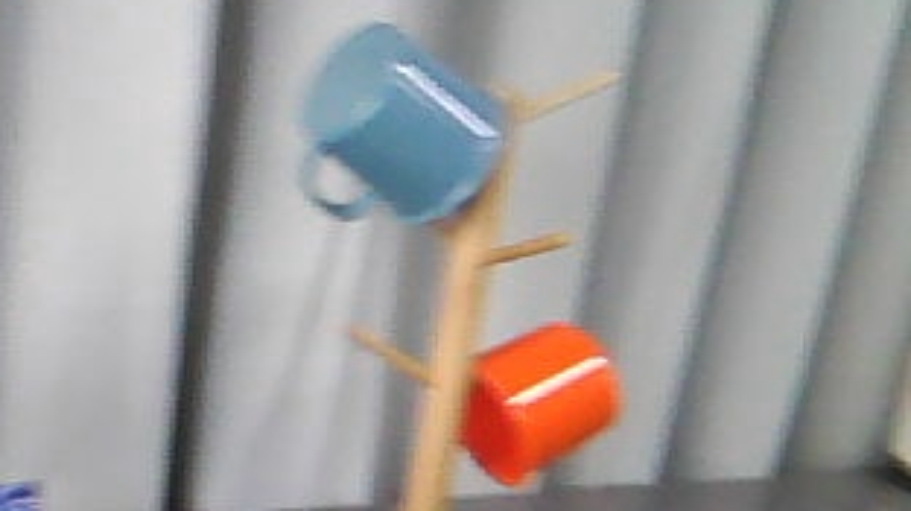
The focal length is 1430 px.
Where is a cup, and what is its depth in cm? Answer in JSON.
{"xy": [416, 129], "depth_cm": 64.0}
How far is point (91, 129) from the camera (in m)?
0.745
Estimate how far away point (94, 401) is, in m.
0.795
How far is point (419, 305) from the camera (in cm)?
88.8
